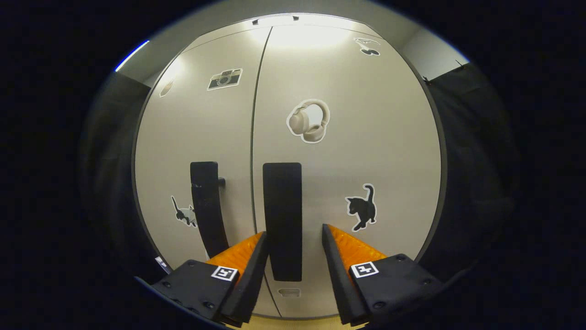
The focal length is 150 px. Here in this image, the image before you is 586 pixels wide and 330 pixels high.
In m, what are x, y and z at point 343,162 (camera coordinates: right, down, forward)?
(0.051, -0.007, 0.145)

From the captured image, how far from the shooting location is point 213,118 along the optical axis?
15.4cm

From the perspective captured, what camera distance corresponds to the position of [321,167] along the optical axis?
5.75 inches

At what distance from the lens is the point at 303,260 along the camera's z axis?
0.143 m

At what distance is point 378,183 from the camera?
0.141 m

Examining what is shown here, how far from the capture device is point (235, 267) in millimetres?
69

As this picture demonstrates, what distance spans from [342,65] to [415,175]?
195 millimetres

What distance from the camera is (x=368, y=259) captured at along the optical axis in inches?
2.86

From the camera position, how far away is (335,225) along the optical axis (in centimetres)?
14.2

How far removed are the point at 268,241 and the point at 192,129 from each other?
17.9 centimetres

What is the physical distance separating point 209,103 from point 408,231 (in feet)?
1.102

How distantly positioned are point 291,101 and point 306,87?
29mm

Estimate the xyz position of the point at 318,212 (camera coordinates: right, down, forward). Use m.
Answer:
(0.025, 0.052, 0.143)

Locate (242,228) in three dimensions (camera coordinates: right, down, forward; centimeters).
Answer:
(-5.8, 7.7, 14.7)

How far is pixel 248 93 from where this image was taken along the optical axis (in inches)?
6.00

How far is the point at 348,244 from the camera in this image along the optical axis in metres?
0.099

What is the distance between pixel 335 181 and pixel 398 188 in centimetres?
8.2

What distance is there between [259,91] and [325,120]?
0.291ft
